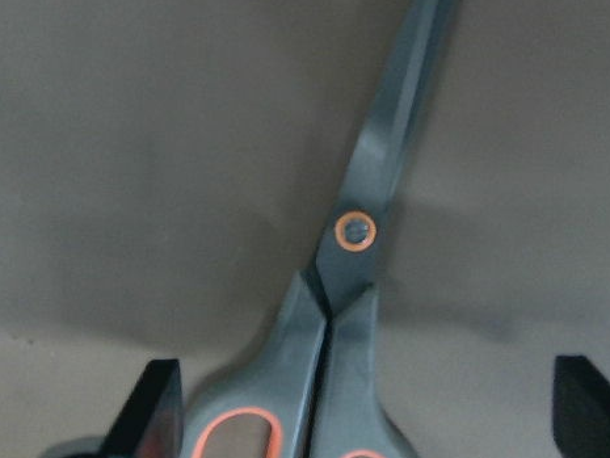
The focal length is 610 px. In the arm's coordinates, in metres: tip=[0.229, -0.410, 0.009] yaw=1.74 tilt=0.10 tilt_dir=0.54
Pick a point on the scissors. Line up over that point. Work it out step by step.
Scissors: at (310, 385)
Going straight down, the gripper lands at: (360, 360)
Error right in the picture ≈ -0.014 m
Error up in the picture ≈ -0.006 m
Picture right, in the arm's axes = (cos(yaw), sin(yaw)) = (cos(1.74), sin(1.74)) = (-0.168, 0.986)
Picture up, in the arm's axes = (-sin(yaw), cos(yaw)) = (-0.986, -0.168)
Move = error right × picture right + error up × picture up = -0.014 × (-0.168, 0.986) + (-0.006) × (-0.986, -0.168) = (0.008, -0.013) m
Target = tip + move = (0.229, -0.410) + (0.008, -0.013) = (0.237, -0.423) m
Distance to move = √(0.008² + (-0.013)²) = 0.015 m
Lined up before the move (within 0.02 m)? 0.015 < 0.02, so yes
